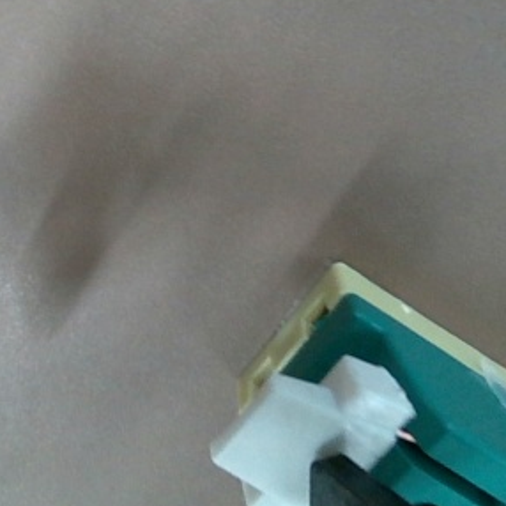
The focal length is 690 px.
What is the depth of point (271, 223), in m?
0.169
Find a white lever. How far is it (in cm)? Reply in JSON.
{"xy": [308, 434], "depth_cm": 13.3}
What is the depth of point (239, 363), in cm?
18.2
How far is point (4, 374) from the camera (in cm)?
18.9
